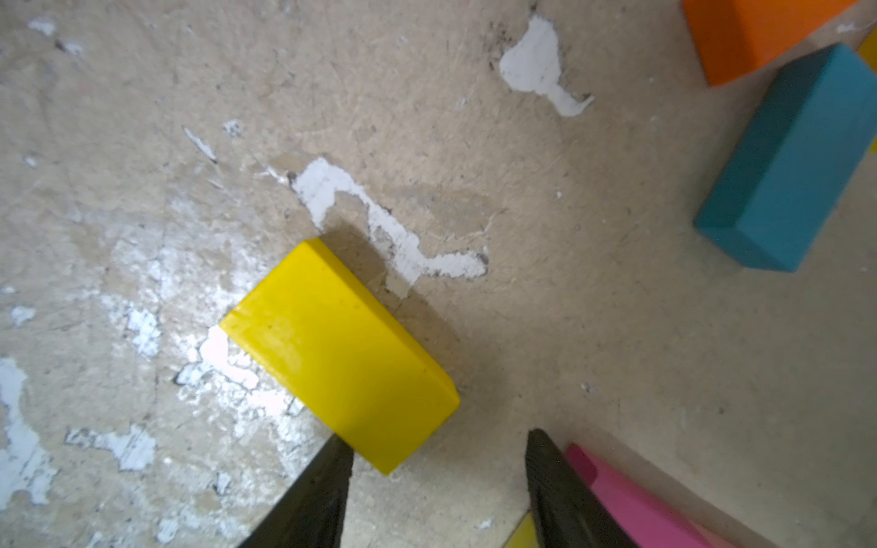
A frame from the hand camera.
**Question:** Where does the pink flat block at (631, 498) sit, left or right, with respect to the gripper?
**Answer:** right

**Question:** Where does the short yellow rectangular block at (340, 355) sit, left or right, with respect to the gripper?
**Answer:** left

